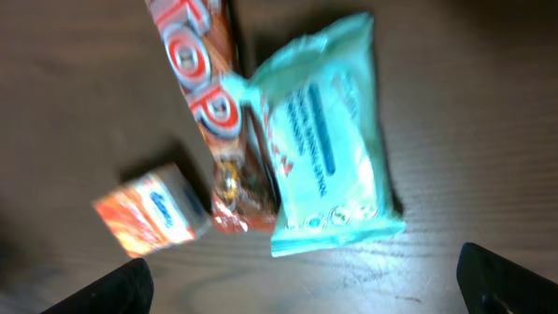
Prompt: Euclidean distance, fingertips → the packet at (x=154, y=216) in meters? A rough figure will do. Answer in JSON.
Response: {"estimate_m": 0.15}

